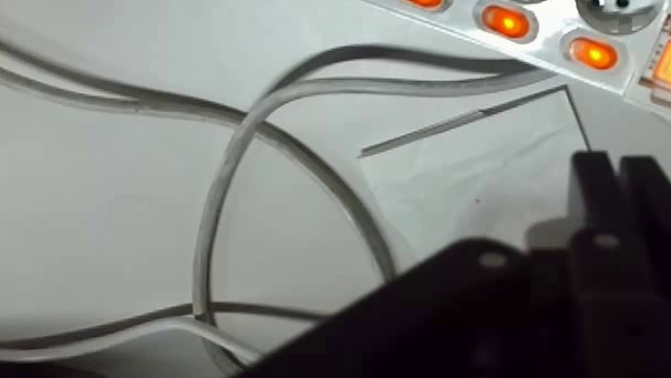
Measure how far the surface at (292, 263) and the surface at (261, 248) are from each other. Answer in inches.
0.8
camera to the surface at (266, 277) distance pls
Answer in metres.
0.531
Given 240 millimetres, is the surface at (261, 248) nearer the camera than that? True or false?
False.
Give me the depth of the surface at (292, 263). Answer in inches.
20.5
